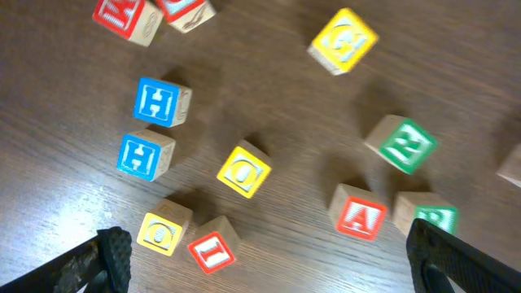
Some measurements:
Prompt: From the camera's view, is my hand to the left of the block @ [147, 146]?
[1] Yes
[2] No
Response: 2

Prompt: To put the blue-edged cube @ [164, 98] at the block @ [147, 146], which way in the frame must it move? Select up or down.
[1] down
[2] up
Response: 1

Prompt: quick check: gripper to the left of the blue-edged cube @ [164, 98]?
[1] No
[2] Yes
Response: 1

